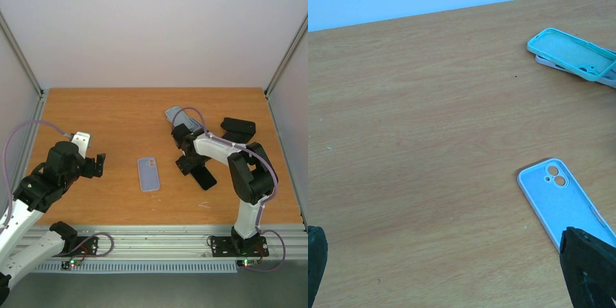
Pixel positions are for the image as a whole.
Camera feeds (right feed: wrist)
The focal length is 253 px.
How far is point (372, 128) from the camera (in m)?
0.414
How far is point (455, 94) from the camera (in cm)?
44.9
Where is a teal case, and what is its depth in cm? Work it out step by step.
Position in the image: (572, 53)
Edge pixels: (537, 35), (608, 70)
Apparent size = √((608 − 537)² + (70 − 35)²) = 79 px
Real size ≈ 15.2 cm
Distance from the camera = focal length × real size / apparent size = 253 × 15.2 / 79 = 48.7 cm
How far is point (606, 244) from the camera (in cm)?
7.7
